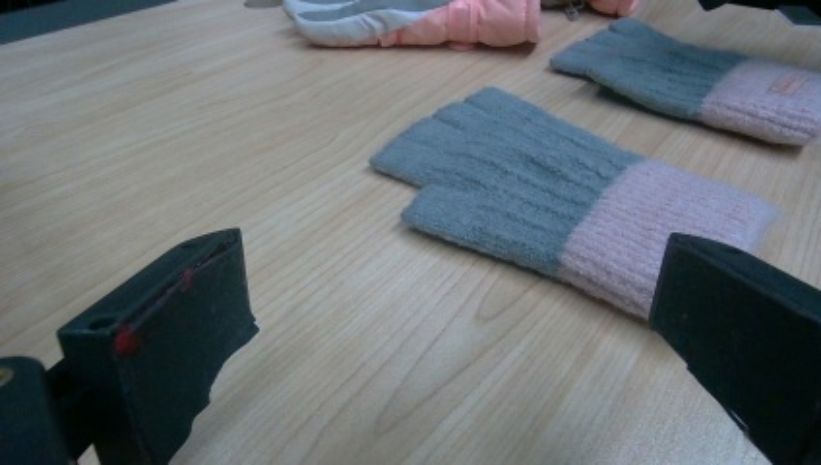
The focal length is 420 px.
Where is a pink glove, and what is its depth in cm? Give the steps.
Location: (500, 24)
Edges: (297, 23), (539, 23)
Apparent size = 539 - 297 = 242 px
Actual size ≈ 17.8 cm
Distance = focal length × actual size / apparent size = 420 × 17.8 / 242 = 30.9 cm
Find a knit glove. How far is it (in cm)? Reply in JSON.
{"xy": [754, 97], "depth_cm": 22.5}
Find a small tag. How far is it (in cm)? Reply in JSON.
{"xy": [789, 84], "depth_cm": 23.2}
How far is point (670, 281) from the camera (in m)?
0.084
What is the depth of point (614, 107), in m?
0.251
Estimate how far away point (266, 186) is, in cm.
20.4
